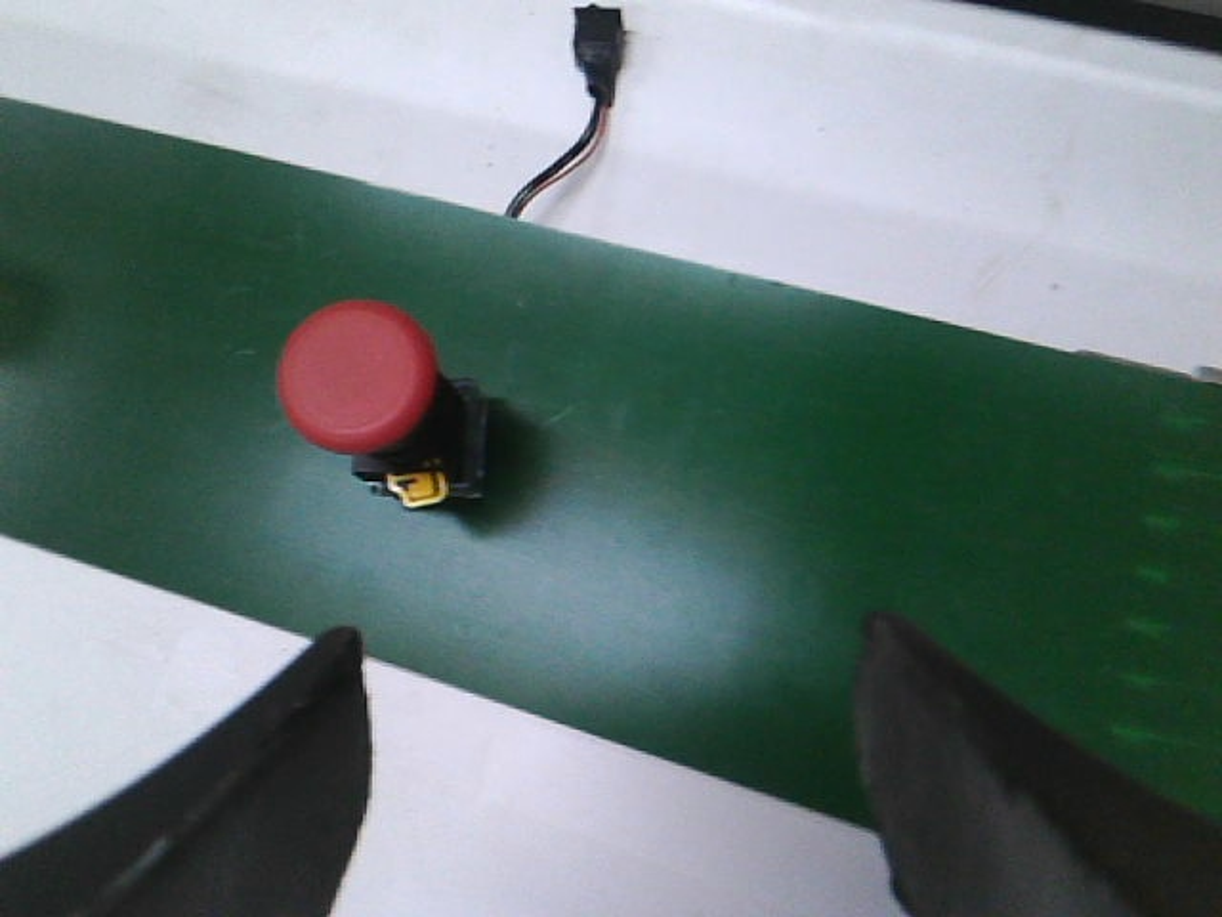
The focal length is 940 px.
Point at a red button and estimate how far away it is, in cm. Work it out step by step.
Location: (358, 363)
Endpoints: (301, 433), (413, 321)
Size in pixels = √((413 − 301)² + (433 − 321)²) = 158 px
Actual size ≈ 3.5 cm
Distance from the camera = focal length × actual size / size in pixels = 940 × 3.5 / 158 = 20.8 cm
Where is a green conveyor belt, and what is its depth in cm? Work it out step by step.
Location: (739, 463)
Endpoints: (550, 716), (658, 259)
Size in pixels = √((658 − 550)² + (716 − 259)²) = 470 px
Actual size ≈ 14.3 cm
Distance from the camera = focal length × actual size / size in pixels = 940 × 14.3 / 470 = 28.6 cm
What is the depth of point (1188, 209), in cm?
35.8
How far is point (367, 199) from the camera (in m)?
0.314
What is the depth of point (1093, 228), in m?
0.359
